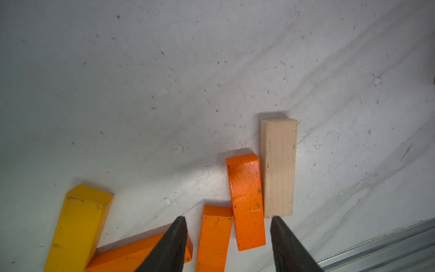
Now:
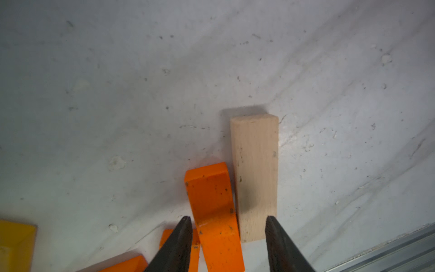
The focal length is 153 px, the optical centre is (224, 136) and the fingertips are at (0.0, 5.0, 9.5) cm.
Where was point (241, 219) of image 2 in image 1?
[266, 198]
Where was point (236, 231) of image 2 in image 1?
[262, 208]
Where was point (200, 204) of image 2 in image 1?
[236, 183]
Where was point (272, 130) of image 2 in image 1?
[293, 129]
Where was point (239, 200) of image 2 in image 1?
[265, 182]
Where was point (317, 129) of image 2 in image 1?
[325, 131]
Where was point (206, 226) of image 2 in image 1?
[240, 202]
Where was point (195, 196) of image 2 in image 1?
[233, 177]
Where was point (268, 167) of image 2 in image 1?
[289, 157]
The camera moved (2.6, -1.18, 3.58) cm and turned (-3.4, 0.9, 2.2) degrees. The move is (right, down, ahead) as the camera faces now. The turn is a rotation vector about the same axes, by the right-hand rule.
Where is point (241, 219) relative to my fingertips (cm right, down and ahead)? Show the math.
In image 1: (266, 198)
Lens distortion: small
Without the rotation = (266, 198) rotated by (3.4, -0.9, -2.2) degrees = (265, 186)
Parallax in y = 186 − 219 = -33 px
Pixels from centre = 186 − 136 = 50 px
Depth = (focal length × move down − pixels from centre × move ahead) / parallax = (153 × (-1.18) − 50 × 3.58) / (-33) = (-180.54 − 179) / (-33) = -359.54 / (-33) = 10.9 cm
Right of the camera ≈ 1.2 cm
Down from the camera ≈ 5.5 cm
Offset = (right, down, depth) − fingertips = (1.2, 5.5, 10.9) − (0.0, 5.0, 9.5) = (1.2, 0.5, 1.4) cm
Between the fingers? maybe
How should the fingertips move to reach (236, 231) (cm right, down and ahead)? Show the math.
In image 1: (262, 208)
Lens distortion: small
Without the rotation = (262, 208) rotated by (3.4, -0.9, -2.2) degrees = (261, 196)
Parallax in y = 196 − 231 = -35 px
Pixels from centre = 196 − 136 = 60 px
Depth = (focal length × move down − pixels from centre × move ahead) / parallax = (153 × (-1.18) − 60 × 3.58) / (-35) = (-180.54 − 214.8) / (-35) = -395.34 / (-35) = 11.3 cm
Right of the camera ≈ 0.9 cm
Down from the camera ≈ 6.6 cm
Offset = (right, down, depth) − fingertips = (0.9, 6.6, 11.3) − (0.0, 5.0, 9.5) = (0.9, 1.6, 1.8) cm
Between the fingers? no
